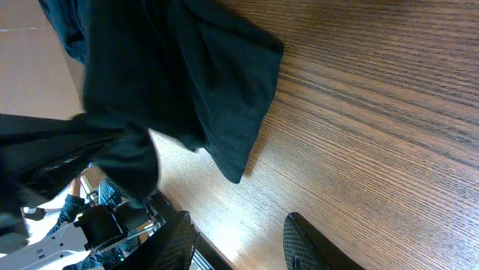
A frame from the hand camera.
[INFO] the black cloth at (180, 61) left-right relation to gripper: Left.
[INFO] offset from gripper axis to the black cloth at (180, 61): 5 cm to the left; 4 cm up.
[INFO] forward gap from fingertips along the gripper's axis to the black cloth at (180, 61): 17 cm.
